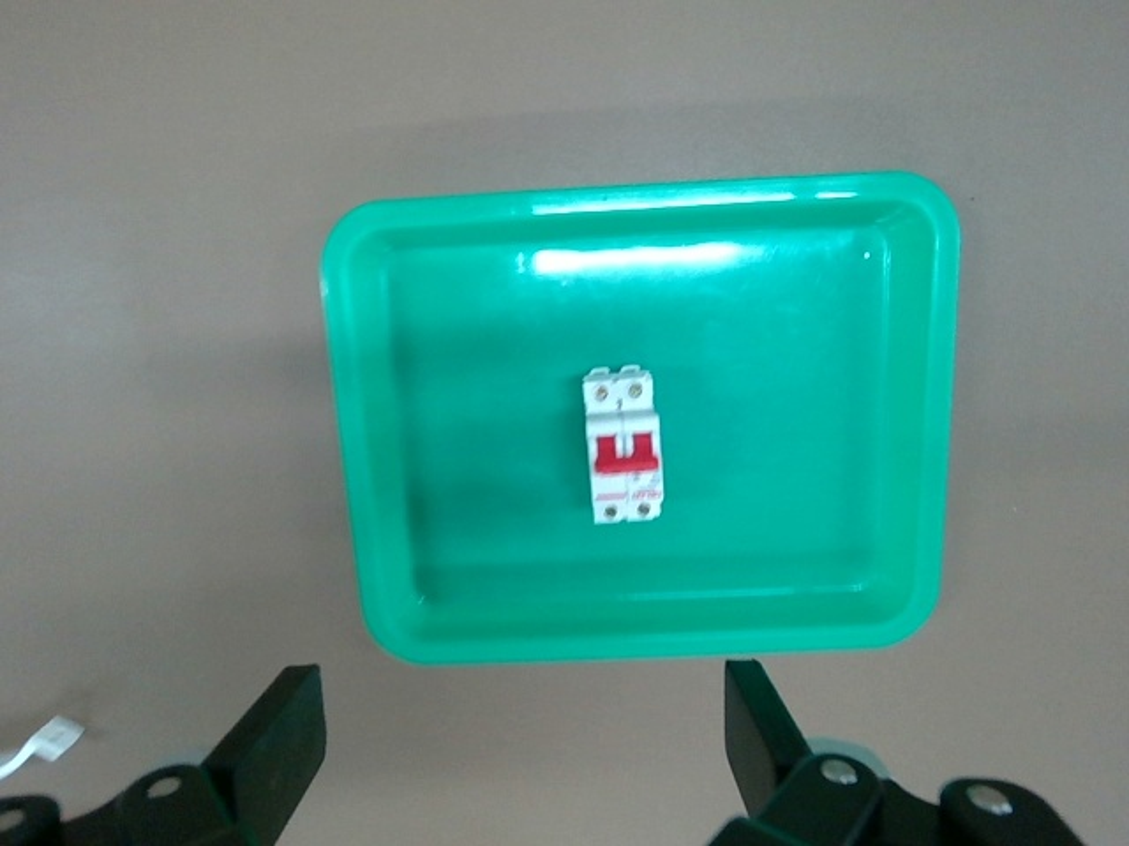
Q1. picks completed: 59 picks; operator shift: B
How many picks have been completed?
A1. 59 picks have been completed.

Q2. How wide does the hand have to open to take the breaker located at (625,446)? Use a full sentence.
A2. To fit around the breaker located at (625,446), the fingers should spread 3.5 cm.

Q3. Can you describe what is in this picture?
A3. A white circuit breaker with a red switch lies in a green tray on a plain greyish surface, with black gripper fingers at the bottom of the view.

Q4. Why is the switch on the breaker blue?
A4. It isn't blue; it's red.

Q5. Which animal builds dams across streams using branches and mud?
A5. Beavers build dams from branches and mud.

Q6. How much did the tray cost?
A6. The photo can't tell me that.

